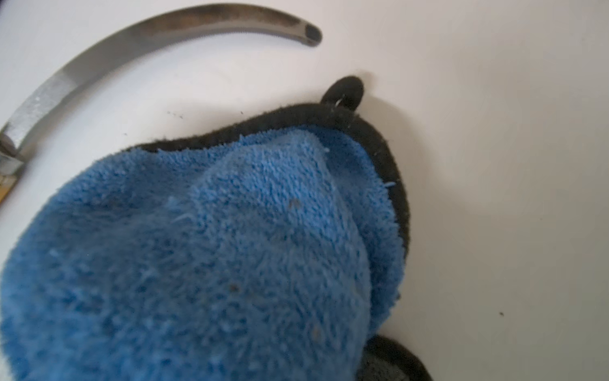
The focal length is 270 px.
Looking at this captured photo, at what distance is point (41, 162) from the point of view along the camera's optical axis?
0.135 m

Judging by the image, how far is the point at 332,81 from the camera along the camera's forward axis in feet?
0.461

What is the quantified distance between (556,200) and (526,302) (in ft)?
0.148

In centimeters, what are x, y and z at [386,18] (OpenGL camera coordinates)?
(4.2, 8.4, -14.6)

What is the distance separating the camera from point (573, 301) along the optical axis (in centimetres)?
12.3

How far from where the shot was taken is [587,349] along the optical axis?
0.120 meters

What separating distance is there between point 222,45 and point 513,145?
15.2 centimetres

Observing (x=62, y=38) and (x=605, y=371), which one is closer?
(x=605, y=371)

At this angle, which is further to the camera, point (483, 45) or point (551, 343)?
point (483, 45)

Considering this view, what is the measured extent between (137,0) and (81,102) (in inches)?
2.44

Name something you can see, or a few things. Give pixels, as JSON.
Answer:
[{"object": "rag", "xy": [189, 270]}]

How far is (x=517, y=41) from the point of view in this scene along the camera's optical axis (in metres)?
0.144

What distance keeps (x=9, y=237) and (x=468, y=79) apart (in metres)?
0.242

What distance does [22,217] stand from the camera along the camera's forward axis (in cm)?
13.1

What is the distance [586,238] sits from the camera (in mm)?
128

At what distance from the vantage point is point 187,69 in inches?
5.62

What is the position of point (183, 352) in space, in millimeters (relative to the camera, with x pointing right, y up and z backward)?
(-25, -31, -53)
